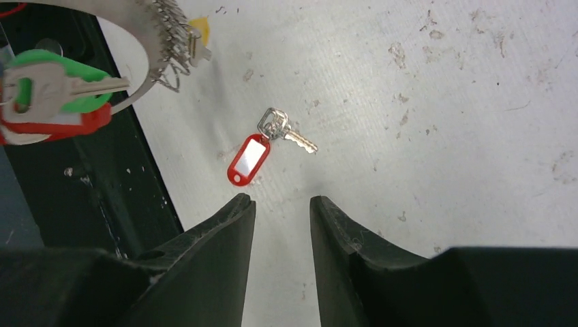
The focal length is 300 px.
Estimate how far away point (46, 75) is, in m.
0.100
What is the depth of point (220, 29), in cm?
25.3
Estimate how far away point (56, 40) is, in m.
0.269
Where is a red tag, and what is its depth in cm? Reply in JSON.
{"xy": [251, 154], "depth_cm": 25.1}
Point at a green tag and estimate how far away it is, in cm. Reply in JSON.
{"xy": [85, 105], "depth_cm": 11.9}
